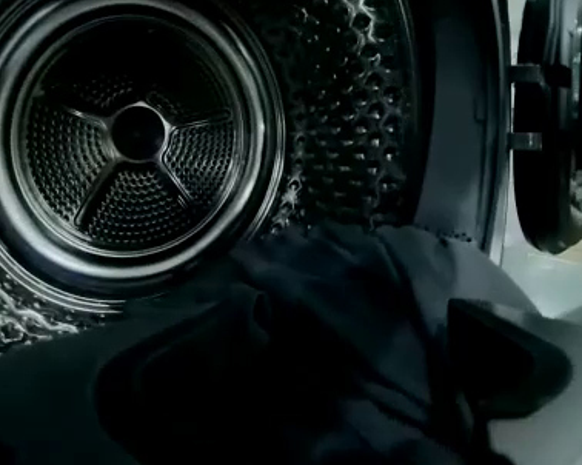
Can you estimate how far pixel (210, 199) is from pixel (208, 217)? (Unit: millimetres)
38
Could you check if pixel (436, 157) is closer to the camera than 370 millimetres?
yes
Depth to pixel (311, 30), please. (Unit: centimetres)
30.9
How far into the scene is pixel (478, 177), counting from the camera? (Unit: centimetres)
17.4
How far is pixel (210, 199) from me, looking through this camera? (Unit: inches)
18.8
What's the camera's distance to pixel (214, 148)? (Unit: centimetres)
45.6
